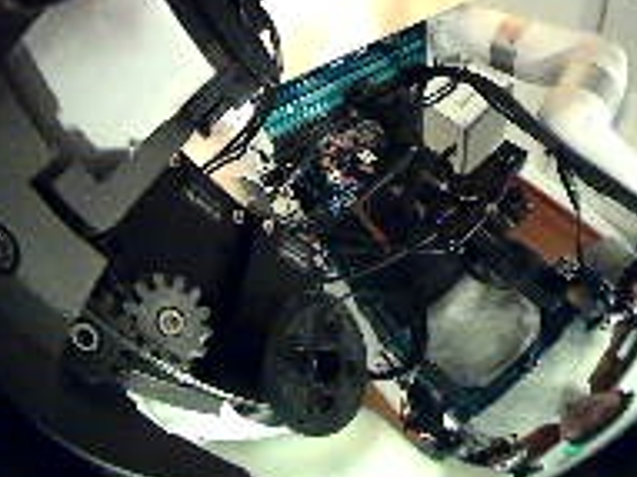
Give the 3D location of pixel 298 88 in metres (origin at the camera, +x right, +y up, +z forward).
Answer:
(-0.030, 0.196, 0.305)

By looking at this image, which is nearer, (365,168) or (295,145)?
(295,145)

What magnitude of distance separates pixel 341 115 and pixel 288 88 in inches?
4.50

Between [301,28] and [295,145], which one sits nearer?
[301,28]

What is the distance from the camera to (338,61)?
300mm

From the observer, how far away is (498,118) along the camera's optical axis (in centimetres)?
104.2

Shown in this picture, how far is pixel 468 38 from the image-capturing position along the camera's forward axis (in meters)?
0.264

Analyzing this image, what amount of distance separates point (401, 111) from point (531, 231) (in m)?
1.234

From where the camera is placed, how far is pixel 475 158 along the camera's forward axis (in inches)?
47.35

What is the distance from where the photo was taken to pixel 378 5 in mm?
198

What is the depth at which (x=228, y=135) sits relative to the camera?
262 millimetres

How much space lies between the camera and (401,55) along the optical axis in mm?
327

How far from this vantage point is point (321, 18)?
0.629ft

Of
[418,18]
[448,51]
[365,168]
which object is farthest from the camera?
[365,168]

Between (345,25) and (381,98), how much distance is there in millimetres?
200

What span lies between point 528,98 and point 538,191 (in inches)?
21.77

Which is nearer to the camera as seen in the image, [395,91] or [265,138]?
[265,138]

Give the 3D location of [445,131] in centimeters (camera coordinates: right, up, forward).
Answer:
(62.8, 45.6, 110.0)

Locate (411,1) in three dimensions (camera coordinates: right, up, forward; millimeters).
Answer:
(127, 280, 207)

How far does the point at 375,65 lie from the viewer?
32.4 cm

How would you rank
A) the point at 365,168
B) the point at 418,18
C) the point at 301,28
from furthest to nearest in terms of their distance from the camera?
1. the point at 365,168
2. the point at 418,18
3. the point at 301,28

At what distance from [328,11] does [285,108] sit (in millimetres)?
158

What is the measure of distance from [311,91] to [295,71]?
0.089 m
